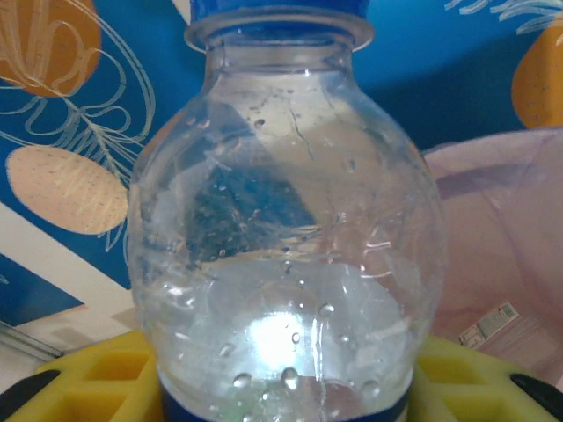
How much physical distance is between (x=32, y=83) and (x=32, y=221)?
0.257 meters

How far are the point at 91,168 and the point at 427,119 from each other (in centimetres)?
43.1

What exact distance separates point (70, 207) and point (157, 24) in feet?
1.065

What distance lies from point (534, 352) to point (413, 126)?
277 millimetres

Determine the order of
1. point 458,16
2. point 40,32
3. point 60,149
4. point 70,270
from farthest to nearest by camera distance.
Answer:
point 70,270
point 60,149
point 40,32
point 458,16

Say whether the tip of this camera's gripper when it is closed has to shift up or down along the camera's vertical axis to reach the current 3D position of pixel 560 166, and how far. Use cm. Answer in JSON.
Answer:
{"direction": "up", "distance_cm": 6.6}

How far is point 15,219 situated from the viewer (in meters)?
0.546

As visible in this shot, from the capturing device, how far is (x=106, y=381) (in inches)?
2.46

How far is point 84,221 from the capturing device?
1.773ft

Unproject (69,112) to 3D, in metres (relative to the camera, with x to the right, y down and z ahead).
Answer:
(-0.250, -0.118, 0.408)

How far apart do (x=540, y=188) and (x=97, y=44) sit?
16.90 inches

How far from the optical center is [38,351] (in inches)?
33.66

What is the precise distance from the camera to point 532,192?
0.273 meters

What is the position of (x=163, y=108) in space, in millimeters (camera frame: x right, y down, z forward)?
(-135, -119, 399)

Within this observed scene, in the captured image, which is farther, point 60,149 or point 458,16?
point 60,149

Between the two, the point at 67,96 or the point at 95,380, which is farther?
the point at 67,96

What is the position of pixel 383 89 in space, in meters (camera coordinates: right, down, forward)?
(0.112, -0.131, 0.370)

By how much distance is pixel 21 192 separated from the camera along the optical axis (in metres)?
0.505

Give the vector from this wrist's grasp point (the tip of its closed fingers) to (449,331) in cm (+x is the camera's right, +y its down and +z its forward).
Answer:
(19.5, 10.6, 30.3)

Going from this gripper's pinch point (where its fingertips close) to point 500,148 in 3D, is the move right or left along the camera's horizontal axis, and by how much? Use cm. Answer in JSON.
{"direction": "right", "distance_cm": 16.7}

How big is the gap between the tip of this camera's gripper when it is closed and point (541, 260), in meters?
0.329

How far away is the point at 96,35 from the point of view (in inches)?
13.62

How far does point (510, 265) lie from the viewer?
341 mm

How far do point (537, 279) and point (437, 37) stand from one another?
0.255 meters

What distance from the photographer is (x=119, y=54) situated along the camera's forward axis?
1.175 feet

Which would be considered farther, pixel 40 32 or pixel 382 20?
pixel 40 32

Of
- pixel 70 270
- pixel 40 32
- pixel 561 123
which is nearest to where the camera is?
pixel 40 32
